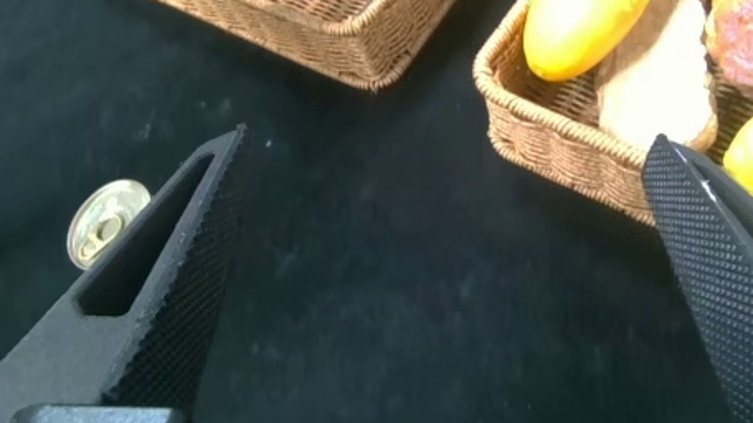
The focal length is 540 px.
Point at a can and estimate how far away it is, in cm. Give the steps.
Location: (106, 222)
Edge pixels: (68, 251), (137, 182)
Span in pixels = sqrt((137 - 68)^2 + (251 - 182)^2) = 98 px
Physical span: about 6.4 cm
Distance = focal length * physical span / span in pixels = 540 * 6.4 / 98 = 35.3 cm
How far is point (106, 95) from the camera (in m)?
0.48
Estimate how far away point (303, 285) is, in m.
0.34
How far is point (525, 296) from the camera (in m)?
0.30
